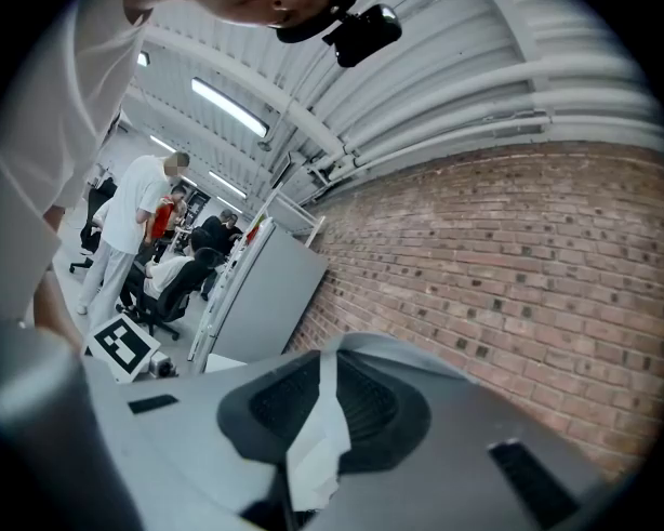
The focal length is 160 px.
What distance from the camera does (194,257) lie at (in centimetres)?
115.0

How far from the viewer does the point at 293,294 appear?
116.2cm

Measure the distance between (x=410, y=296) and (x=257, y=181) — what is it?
429.9cm

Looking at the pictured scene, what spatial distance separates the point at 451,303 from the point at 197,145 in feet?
18.787

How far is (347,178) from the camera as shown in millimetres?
2056

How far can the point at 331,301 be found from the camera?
114.5cm

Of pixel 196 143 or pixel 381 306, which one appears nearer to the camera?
pixel 381 306

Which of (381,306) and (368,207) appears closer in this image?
(381,306)

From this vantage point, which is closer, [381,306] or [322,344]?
[381,306]

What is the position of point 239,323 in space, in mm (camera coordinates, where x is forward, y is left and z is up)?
(966, 611, -388)

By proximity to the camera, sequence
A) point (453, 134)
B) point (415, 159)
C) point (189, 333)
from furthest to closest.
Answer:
point (189, 333) → point (415, 159) → point (453, 134)

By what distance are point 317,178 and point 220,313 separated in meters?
2.059

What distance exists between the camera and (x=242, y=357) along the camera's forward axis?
1.001 m

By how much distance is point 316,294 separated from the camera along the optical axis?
1.324m

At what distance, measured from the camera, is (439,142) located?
0.863m

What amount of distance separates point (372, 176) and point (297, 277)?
53.71 inches

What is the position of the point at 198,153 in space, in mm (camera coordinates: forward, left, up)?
(3344, 3813, 3236)

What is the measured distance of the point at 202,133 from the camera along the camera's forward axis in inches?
90.03

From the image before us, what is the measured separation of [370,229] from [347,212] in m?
0.521

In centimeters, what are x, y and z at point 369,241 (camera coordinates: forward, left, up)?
(117.0, -27.1, 17.3)

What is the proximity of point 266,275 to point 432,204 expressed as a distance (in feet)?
3.757

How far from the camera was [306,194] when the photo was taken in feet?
8.832

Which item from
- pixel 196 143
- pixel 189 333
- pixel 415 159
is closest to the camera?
pixel 415 159
